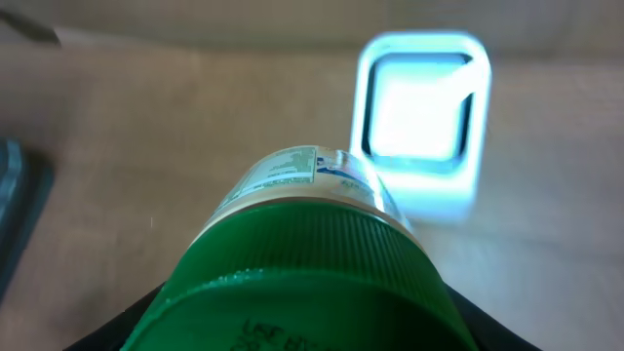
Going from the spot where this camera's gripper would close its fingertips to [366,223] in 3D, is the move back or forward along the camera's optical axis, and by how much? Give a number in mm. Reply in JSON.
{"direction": "back", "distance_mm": 23}

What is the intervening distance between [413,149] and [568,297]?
157mm

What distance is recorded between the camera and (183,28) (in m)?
0.41

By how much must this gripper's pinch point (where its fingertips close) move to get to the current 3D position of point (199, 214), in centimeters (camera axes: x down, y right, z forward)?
(0.8, -11.8, 24.6)

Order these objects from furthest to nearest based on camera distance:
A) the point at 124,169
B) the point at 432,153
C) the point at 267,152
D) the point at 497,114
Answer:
1. the point at 124,169
2. the point at 267,152
3. the point at 497,114
4. the point at 432,153

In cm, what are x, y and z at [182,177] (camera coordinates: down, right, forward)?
(0.4, -14.4, 36.0)

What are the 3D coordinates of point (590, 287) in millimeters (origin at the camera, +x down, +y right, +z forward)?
(82, 203, 226)

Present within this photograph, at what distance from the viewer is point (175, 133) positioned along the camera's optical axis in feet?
1.25

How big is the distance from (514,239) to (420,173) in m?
0.10

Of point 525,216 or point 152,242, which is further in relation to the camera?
point 152,242

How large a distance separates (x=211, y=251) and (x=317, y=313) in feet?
0.09

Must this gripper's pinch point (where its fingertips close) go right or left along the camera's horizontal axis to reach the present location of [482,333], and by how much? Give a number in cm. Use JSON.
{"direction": "right", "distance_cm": 3.4}

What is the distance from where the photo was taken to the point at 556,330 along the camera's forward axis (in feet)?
0.74

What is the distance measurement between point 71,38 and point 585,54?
0.67 m

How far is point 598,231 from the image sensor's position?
0.766 feet

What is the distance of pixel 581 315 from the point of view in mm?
224

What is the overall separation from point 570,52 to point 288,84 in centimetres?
26.3

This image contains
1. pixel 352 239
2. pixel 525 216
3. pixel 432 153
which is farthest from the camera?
pixel 525 216

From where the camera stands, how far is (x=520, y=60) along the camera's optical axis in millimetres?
283

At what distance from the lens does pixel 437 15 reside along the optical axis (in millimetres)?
281

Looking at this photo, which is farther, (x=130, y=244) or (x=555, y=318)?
(x=130, y=244)

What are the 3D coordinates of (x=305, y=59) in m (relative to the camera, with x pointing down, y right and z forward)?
(-0.128, -0.004, 0.354)

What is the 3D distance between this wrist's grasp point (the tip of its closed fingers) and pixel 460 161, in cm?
16.6

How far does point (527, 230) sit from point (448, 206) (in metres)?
0.06

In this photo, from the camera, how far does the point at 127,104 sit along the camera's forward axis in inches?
16.52

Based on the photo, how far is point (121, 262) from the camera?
35.4cm
